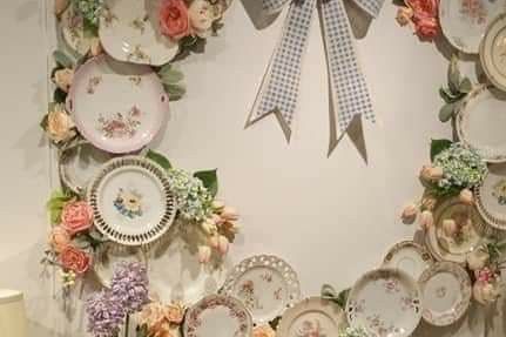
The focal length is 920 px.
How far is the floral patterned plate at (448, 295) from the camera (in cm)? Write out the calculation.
Opposite edges: (445, 261), (445, 328)
True size ≈ 19.9 cm
Size in pixels = 328 - 261 = 67 px
Depth = focal length × true size / size in pixels = 920 × 19.9 / 67 = 273.3 cm
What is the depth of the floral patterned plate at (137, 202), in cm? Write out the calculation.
Opposite edges: (132, 156), (132, 248)
True size ≈ 23.9 cm
Size in pixels = 248 - 156 = 92 px
Depth = focal length × true size / size in pixels = 920 × 23.9 / 92 = 239.0 cm
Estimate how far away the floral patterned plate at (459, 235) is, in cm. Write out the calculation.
Opposite edges: (459, 197), (459, 264)
True size ≈ 19.7 cm
Size in pixels = 264 - 197 = 67 px
Depth = focal length × true size / size in pixels = 920 × 19.7 / 67 = 270.5 cm
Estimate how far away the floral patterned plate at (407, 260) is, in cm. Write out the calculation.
Opposite edges: (390, 247), (428, 267)
True size ≈ 12.5 cm
Size in pixels = √((428 - 390)² + (267 - 247)²) = 43 px
Depth = focal length × true size / size in pixels = 920 × 12.5 / 43 = 267.4 cm
